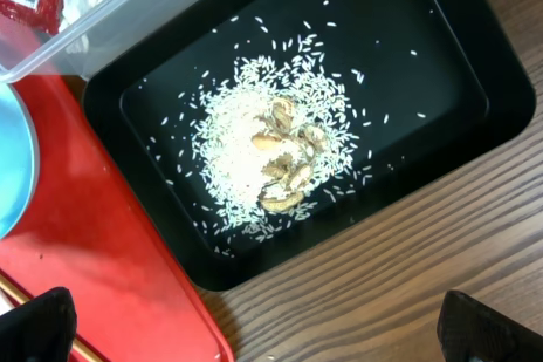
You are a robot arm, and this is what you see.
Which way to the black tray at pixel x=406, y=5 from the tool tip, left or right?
right

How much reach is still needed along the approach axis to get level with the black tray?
8.8 inches

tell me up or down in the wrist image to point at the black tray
up

